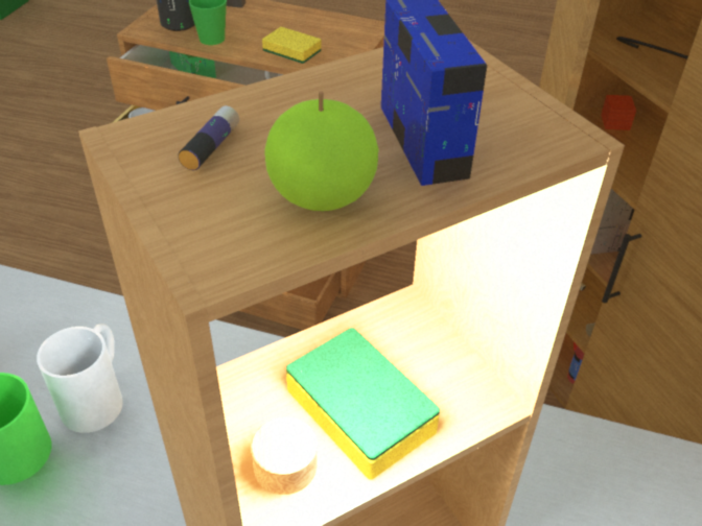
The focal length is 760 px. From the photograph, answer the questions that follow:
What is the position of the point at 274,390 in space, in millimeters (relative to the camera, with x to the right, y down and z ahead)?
(-66, 110, 652)

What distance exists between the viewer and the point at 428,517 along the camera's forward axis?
856mm

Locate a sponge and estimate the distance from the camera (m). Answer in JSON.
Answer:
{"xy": [363, 402], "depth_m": 0.603}

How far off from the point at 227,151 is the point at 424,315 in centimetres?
32.4

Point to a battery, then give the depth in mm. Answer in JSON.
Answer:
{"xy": [208, 138], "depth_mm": 438}

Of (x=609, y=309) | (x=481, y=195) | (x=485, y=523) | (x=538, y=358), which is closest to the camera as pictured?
(x=481, y=195)

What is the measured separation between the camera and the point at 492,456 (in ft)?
2.39

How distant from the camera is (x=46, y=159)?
7.990 ft

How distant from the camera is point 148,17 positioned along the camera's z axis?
5.791 feet

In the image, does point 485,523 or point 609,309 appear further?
point 609,309

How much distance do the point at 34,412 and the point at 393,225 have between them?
2.092ft

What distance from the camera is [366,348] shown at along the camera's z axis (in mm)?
644

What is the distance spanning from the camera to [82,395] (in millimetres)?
892

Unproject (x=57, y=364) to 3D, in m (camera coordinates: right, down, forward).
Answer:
(-0.364, 0.126, 0.937)

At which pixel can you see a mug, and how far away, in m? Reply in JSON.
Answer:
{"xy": [86, 389], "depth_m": 0.889}

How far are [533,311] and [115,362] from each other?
0.64 metres

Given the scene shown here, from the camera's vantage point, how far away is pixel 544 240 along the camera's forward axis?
54.2 centimetres

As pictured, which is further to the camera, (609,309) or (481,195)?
(609,309)

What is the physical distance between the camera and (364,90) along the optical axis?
0.50 meters

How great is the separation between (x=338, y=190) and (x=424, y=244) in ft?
1.07
